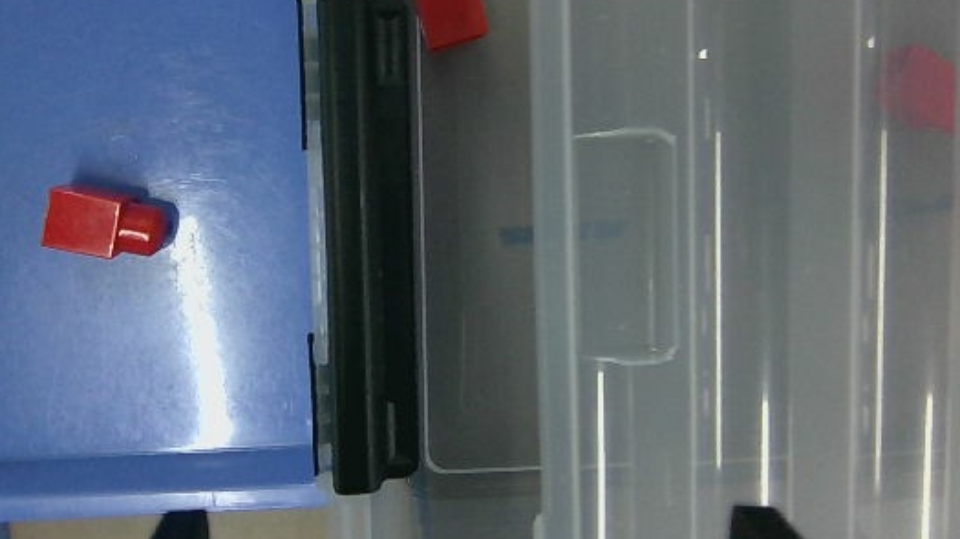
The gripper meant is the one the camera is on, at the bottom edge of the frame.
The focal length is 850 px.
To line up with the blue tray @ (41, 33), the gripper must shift left.
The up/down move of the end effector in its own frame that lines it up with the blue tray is 12.1 cm up.
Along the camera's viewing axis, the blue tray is 45.3 cm out.
